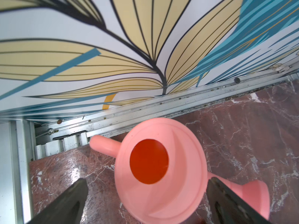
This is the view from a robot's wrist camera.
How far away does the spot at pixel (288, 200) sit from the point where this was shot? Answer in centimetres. about 27.5 centimetres
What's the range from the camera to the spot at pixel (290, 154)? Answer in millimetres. about 304 millimetres
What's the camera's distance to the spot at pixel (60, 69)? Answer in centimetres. about 12.6 centimetres
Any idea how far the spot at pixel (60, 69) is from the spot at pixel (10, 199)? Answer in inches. about 8.3 inches
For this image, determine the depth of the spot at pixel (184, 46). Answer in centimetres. about 15.4 centimetres
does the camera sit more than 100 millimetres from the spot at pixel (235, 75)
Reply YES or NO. YES
